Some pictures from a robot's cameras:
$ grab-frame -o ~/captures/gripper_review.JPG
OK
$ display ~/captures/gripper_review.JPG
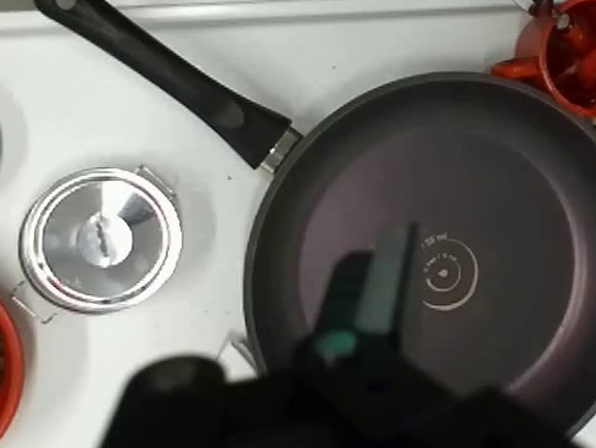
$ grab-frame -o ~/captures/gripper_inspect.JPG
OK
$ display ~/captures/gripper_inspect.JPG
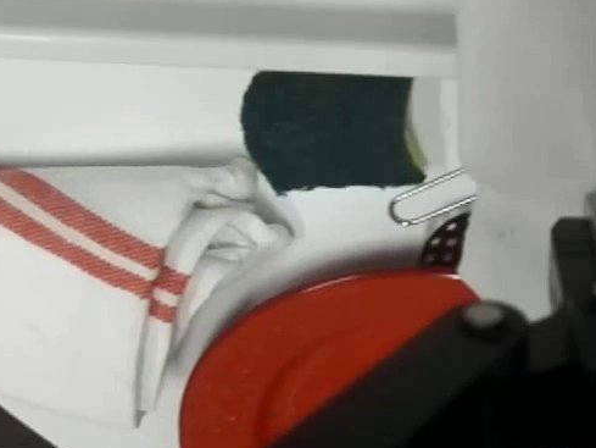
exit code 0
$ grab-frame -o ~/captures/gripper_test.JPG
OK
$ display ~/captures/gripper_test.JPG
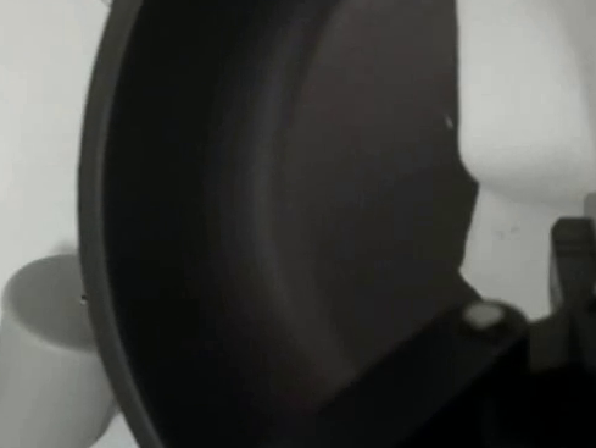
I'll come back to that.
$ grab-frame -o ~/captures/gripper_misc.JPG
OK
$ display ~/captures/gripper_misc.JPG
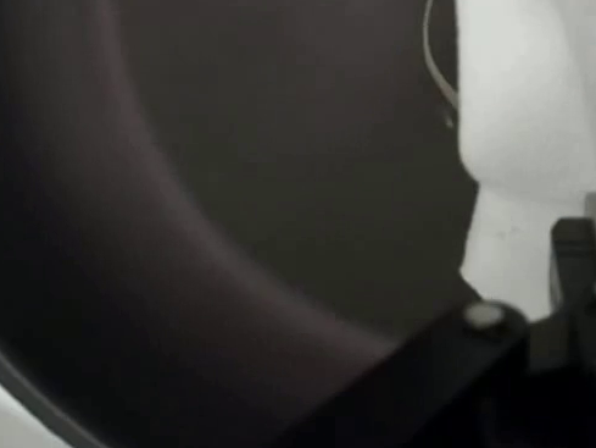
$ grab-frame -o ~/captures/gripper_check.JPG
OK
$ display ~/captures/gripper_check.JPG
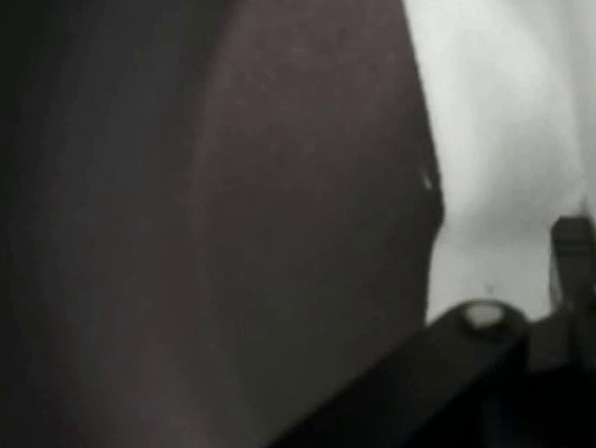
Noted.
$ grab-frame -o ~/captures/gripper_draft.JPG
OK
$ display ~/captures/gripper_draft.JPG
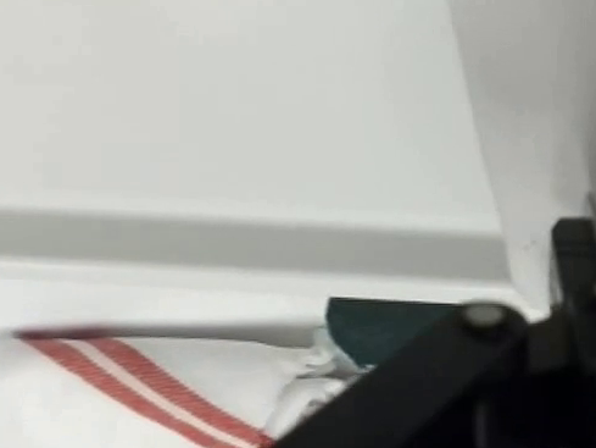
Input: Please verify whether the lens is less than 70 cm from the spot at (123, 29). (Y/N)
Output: Y
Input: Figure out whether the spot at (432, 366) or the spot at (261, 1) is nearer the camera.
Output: The spot at (432, 366)
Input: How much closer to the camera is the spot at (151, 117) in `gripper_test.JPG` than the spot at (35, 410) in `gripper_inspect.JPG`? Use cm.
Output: 25.0 cm
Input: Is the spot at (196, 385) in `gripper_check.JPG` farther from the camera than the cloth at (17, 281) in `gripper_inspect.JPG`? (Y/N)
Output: N
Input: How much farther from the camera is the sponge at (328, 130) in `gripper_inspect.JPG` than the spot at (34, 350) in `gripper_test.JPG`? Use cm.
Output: 7.7 cm
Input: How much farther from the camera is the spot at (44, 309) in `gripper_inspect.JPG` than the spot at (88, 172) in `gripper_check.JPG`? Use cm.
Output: 24.1 cm
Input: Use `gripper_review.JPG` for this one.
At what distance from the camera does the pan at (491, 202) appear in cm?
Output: About 69.9 cm
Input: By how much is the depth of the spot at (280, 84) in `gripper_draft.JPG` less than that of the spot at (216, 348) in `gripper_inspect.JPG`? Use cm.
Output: 10.6 cm
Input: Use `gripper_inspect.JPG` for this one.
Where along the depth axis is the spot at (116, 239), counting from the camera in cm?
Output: About 39.9 cm
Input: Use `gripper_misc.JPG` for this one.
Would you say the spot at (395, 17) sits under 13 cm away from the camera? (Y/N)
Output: N
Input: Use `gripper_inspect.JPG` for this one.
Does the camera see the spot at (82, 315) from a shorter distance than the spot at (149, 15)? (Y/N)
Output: N
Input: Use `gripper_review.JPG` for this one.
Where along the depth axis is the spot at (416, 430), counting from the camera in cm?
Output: About 9.8 cm
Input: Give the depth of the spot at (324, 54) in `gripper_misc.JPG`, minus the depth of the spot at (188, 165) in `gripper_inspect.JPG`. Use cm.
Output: -14.7 cm
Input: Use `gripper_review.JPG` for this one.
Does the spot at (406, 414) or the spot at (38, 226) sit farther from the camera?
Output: The spot at (38, 226)
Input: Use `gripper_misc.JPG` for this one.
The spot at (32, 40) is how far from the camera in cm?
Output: About 24.7 cm
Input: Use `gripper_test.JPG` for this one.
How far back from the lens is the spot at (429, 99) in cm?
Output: About 26.6 cm
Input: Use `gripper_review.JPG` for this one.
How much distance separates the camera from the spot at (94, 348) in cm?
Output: About 71.4 cm
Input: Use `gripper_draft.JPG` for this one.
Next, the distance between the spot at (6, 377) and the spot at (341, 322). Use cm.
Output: About 15.9 cm
